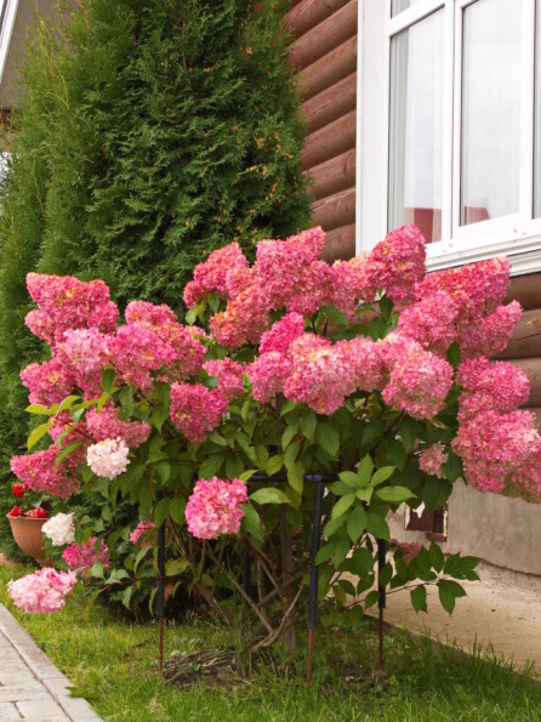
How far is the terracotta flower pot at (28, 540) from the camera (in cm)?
730.5
